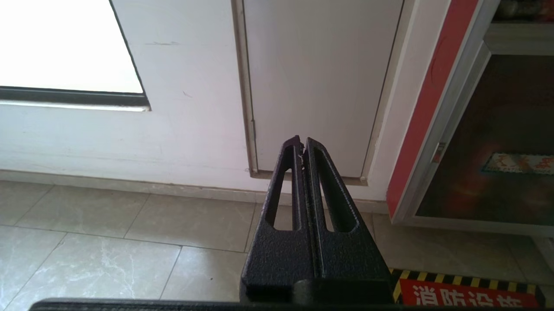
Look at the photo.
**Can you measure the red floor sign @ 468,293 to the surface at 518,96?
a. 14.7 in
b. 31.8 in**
b. 31.8 in

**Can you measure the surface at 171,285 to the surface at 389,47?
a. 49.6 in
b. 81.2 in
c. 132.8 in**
a. 49.6 in

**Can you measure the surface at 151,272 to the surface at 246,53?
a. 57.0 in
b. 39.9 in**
b. 39.9 in

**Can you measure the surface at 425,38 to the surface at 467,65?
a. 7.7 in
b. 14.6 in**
a. 7.7 in

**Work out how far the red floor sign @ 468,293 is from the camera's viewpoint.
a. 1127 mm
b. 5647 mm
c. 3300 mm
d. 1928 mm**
a. 1127 mm

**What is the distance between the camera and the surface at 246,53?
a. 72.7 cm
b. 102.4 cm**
b. 102.4 cm

